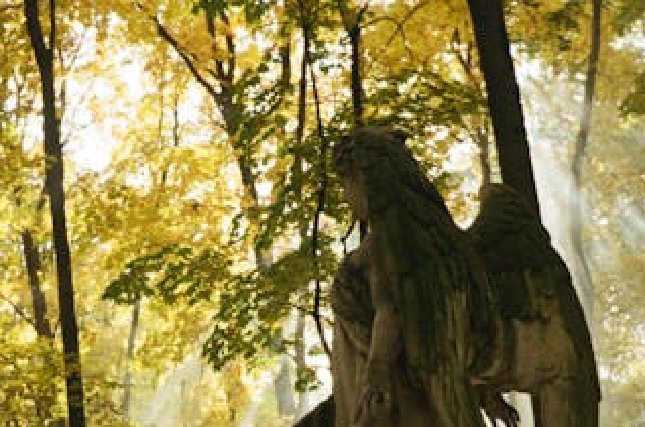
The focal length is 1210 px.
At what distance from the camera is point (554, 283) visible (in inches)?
291

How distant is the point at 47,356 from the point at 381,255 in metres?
10.9

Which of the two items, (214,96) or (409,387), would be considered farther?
(214,96)

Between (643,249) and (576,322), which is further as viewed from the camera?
(643,249)

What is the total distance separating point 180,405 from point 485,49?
114ft

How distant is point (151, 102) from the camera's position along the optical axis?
22.6 m

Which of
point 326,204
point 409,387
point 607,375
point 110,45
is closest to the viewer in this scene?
point 409,387

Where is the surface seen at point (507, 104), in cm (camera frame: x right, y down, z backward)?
(169, -99, -1126)

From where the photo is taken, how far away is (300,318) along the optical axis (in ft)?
49.5

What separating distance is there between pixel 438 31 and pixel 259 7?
20.2 ft

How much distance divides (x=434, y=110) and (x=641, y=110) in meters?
4.35

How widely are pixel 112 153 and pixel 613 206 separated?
13.5 metres

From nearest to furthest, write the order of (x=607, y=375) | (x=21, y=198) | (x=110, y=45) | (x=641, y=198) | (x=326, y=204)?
(x=326, y=204), (x=21, y=198), (x=110, y=45), (x=641, y=198), (x=607, y=375)

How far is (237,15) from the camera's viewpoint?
67.5 ft

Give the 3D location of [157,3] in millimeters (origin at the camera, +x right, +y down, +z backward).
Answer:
(-2703, -3432, -19953)

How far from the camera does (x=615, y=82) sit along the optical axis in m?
23.7

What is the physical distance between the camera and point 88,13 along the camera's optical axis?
755 inches

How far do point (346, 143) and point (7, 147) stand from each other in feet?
35.7

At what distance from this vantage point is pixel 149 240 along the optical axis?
18047 mm

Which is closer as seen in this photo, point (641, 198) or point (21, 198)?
point (21, 198)

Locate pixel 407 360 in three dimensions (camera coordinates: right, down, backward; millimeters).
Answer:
(449, 777, -6353)

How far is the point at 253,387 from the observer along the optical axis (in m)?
25.6

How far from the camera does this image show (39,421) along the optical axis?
1760cm
